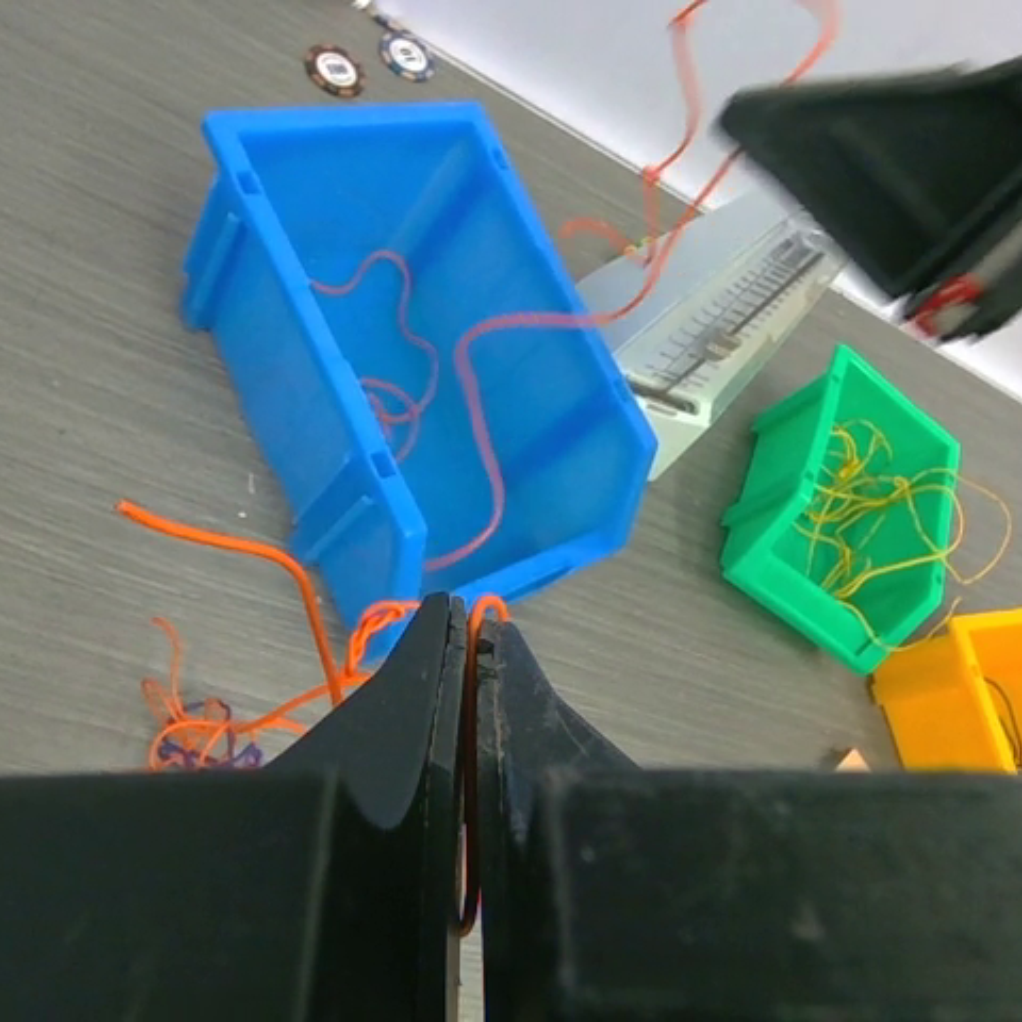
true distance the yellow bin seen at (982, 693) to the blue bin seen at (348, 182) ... 47.1 cm.
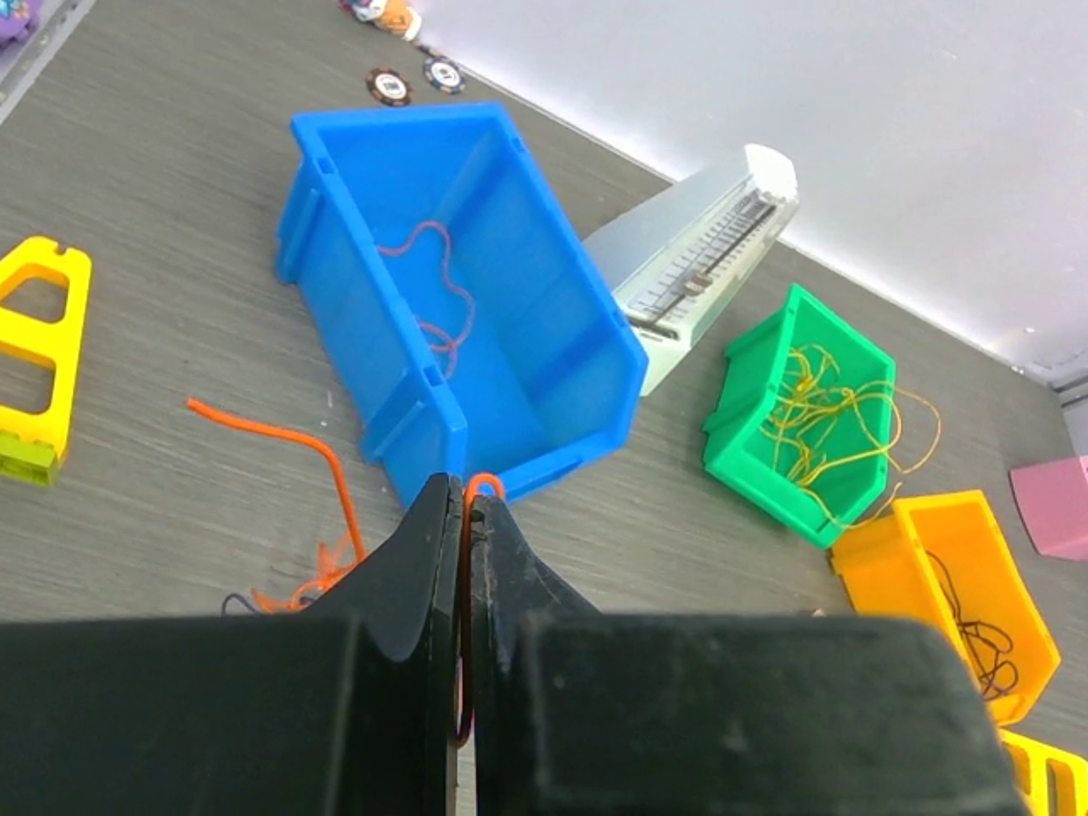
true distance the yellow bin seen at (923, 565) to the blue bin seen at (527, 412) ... 31.5 cm.
